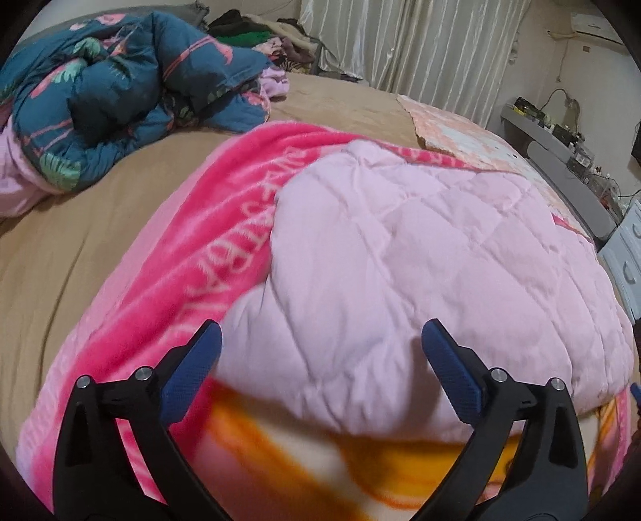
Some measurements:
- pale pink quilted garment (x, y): column 421, row 257
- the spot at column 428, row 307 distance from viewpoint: 12 cm
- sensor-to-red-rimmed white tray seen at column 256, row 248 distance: not in the image
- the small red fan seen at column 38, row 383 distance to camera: no small red fan visible
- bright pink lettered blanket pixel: column 192, row 273
